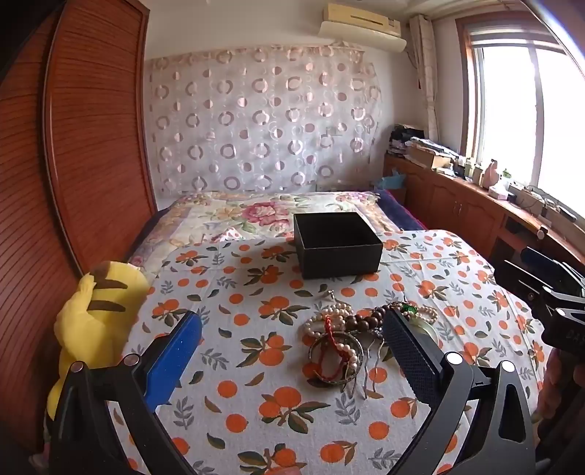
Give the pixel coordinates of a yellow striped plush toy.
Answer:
(98, 314)

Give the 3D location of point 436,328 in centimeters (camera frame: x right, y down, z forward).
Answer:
(19.9, 11.1, 25.0)

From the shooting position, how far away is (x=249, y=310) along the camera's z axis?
29.4 centimetres

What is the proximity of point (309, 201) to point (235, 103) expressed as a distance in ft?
4.092

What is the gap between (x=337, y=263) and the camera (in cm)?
33.6

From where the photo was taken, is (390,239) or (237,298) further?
(390,239)

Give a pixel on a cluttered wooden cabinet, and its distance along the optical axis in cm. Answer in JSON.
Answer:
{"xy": [475, 197], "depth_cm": 108.6}

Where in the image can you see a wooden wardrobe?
(73, 145)

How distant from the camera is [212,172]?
2007 millimetres

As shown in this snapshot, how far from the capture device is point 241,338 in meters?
0.254

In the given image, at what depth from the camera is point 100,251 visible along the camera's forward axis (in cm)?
66.0

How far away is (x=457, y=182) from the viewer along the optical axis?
1233mm

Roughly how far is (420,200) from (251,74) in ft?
6.200

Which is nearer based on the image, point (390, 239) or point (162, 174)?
point (390, 239)

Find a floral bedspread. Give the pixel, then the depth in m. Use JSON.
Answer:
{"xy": [255, 212], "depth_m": 1.247}

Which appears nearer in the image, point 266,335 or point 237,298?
point 266,335

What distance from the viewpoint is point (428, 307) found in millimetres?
285

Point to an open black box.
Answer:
(338, 242)

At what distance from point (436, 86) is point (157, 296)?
8.538 feet

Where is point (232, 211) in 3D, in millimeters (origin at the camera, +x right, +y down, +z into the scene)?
(-347, -217, 1269)

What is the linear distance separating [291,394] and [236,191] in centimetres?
215.3

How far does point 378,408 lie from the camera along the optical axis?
0.172m
